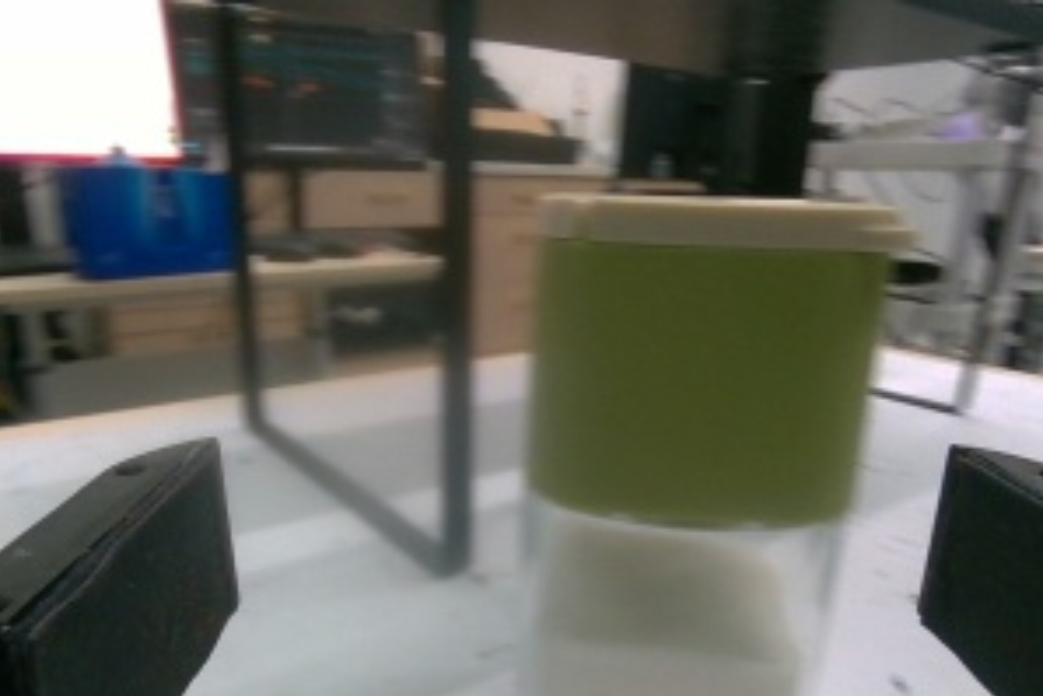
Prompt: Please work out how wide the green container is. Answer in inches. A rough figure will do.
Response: 2 inches.

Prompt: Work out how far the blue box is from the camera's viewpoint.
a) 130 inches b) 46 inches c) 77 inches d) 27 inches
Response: b

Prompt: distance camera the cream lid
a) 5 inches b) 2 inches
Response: a

